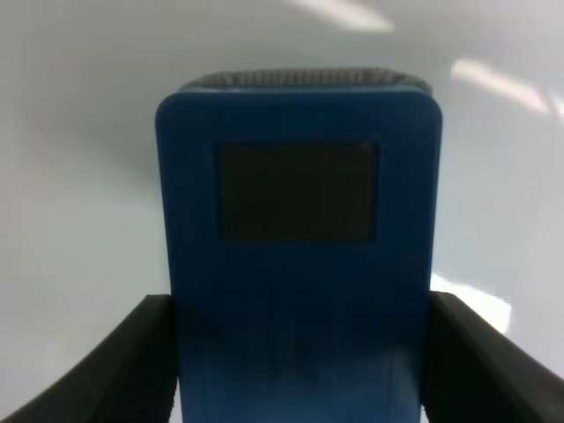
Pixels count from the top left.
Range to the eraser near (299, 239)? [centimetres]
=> Depth: 10.6 centimetres.
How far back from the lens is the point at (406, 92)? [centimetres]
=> About 9.9 centimetres.
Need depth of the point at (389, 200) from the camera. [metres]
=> Close to 0.104 metres.
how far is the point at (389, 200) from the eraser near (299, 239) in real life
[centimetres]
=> Somewhere around 1.9 centimetres.
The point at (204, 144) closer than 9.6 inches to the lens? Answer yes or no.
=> Yes
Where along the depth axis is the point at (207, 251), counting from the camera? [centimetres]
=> I'd say 10.8 centimetres.
